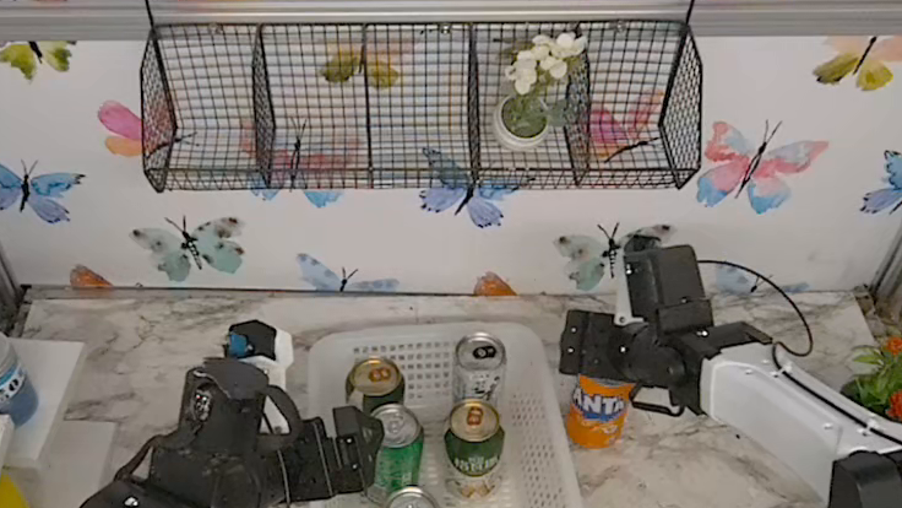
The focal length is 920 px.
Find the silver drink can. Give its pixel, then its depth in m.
(479, 357), 0.975 m
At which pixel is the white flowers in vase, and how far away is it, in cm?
(522, 118), 97.6 cm
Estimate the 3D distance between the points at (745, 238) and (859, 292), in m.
0.211
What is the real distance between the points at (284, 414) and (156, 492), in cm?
10.1
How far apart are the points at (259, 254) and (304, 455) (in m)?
0.563
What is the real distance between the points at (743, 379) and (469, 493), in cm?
38.1
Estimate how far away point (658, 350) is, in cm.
78.6
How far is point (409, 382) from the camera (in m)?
1.004
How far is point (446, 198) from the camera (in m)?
1.153
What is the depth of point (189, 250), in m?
1.223
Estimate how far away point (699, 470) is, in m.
1.069
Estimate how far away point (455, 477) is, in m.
0.994
